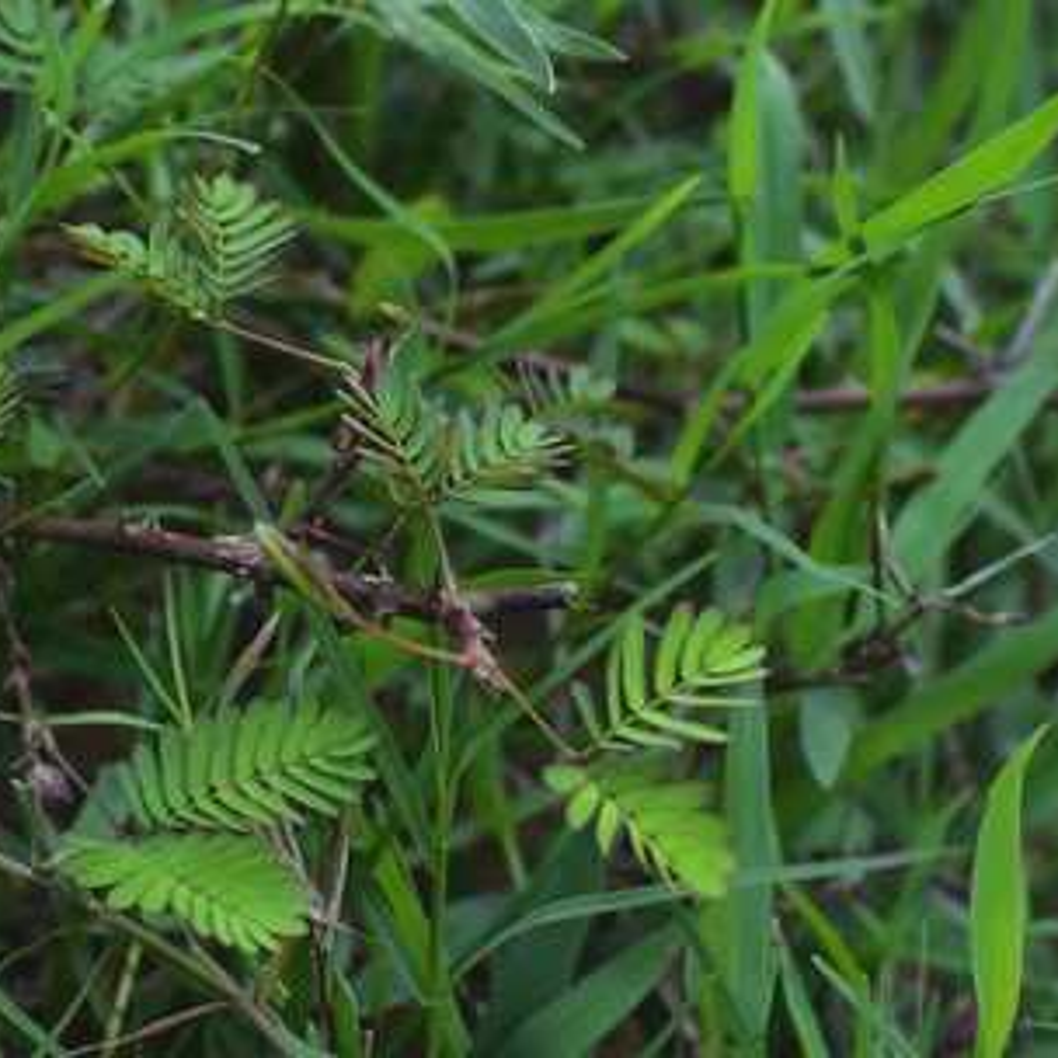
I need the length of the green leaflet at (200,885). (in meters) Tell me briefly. Around 0.027m long.
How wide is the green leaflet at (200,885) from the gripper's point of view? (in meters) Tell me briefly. 0.010m wide.
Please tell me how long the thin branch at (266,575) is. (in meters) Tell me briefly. Around 0.063m, longest side.
